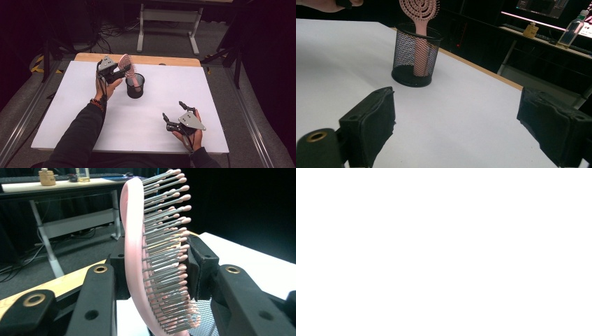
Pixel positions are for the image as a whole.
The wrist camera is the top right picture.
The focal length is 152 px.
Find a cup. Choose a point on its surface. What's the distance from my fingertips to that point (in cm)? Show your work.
Where the fingertips would meet: pixel (455, 92), depth ≈ 11.2 cm
Cup: pixel (415, 57), depth ≈ 25.9 cm
Ahead = object depth − fingertip depth = 25.9 − 11.2 = 14.7 cm
Right of the fingertips ≈ -5.6 cm
Down from the fingertips ≈ -5.2 cm
Total distance = √(ahead² + right² + down²) = √(14.7² + (-5.6)² + (-5.2)²) = 16.6 cm
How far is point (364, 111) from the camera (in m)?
0.064
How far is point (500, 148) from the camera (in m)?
0.213
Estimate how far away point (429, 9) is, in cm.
26.1
